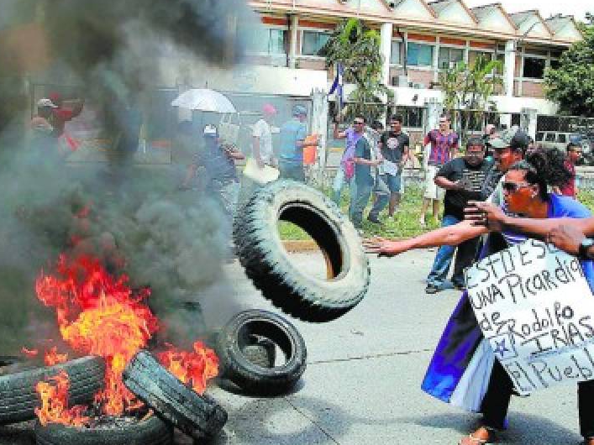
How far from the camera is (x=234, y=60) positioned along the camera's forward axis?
8.06 meters

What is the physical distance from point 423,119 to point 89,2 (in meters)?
15.1

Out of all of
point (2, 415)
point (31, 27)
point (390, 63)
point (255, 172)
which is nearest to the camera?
point (2, 415)

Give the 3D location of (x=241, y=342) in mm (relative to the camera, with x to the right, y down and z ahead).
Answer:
(-447, 955, 5929)

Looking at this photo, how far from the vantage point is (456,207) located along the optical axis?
957cm

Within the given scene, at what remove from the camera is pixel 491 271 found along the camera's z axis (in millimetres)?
4740

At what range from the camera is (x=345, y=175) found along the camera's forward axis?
14.0 meters

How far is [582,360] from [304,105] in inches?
567

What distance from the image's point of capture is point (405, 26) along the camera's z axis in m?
38.0

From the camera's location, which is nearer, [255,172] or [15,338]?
[15,338]

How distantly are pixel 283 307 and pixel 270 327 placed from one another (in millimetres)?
1622

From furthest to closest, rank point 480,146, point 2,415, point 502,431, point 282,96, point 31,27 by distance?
point 282,96 → point 480,146 → point 31,27 → point 502,431 → point 2,415

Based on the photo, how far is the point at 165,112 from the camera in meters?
7.93

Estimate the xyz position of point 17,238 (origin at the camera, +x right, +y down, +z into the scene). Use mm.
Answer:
(-2226, 124, 5768)

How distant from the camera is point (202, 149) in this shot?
1036cm

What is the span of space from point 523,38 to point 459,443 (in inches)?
1574

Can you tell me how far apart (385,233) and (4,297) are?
867 centimetres

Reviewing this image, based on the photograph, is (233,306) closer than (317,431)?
No

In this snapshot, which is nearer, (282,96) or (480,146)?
(480,146)

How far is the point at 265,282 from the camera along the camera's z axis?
4399mm

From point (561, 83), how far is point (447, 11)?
7.09 metres

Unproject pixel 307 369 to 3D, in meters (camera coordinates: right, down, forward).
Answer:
(0.09, 1.26, 6.43)

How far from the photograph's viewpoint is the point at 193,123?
966 centimetres
